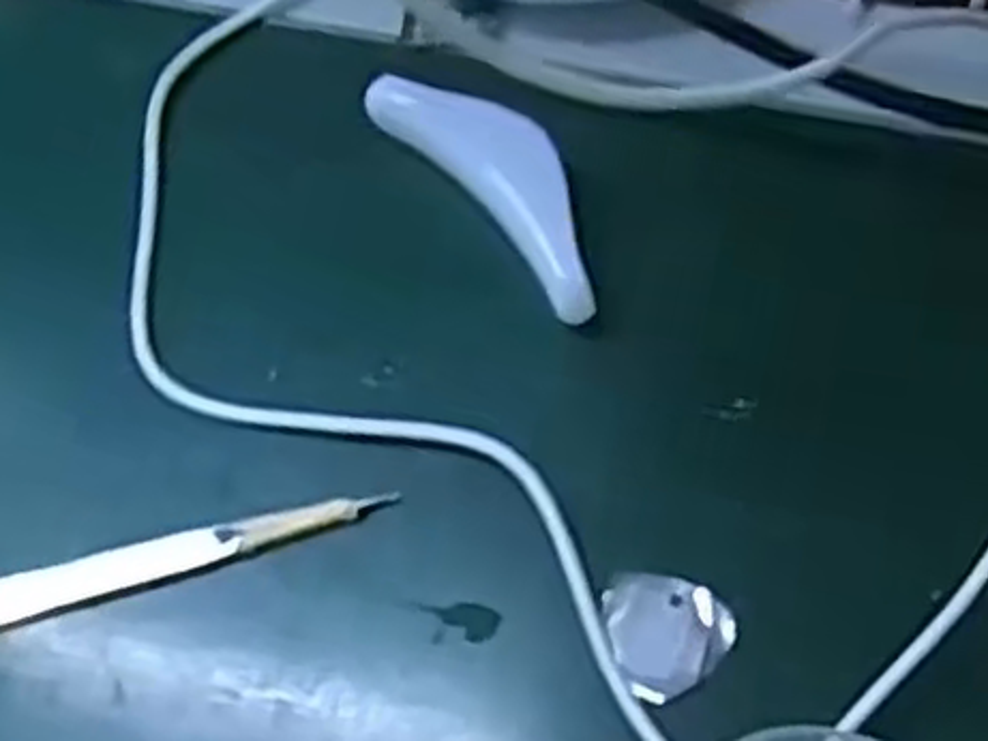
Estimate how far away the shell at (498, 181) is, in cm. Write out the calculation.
Endpoints: (372, 81), (594, 315)
Real size: about 8.5 cm
Apparent size = sqrt((594 - 372)^2 + (315 - 81)^2) = 323 px
Focal length: about 1400 px
Distance = focal length * real size / apparent size = 1400 * 8.5 / 323 = 36.8 cm
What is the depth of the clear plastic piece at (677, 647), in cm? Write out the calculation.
Endpoints: (605, 632), (737, 632)
Real size: about 3.1 cm
Apparent size = 737 - 605 = 132 px
Distance = focal length * real size / apparent size = 1400 * 3.1 / 132 = 32.9 cm
